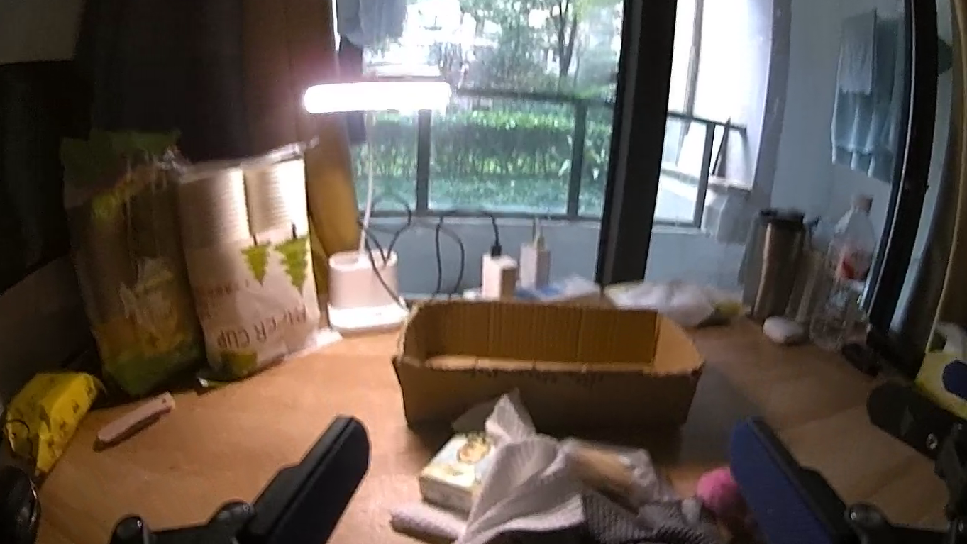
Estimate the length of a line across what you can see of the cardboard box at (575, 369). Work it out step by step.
True span ≈ 25.2 cm
Endpoints: (394, 358), (699, 377)
Span in pixels = √((699 − 394)² + (377 − 358)²) = 306 px
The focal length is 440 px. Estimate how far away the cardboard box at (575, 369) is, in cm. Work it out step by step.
Depth = focal length × true span ÷ span in pixels = 440 × 25.2 ÷ 306 = 36.2 cm
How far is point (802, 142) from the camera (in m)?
1.98
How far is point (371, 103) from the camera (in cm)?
37.2
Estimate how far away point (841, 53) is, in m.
1.43
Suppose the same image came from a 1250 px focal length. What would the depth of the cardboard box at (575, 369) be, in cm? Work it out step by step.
Depth = focal length × true span ÷ span in pixels = 1250 × 25.2 ÷ 306 = 102.9 cm
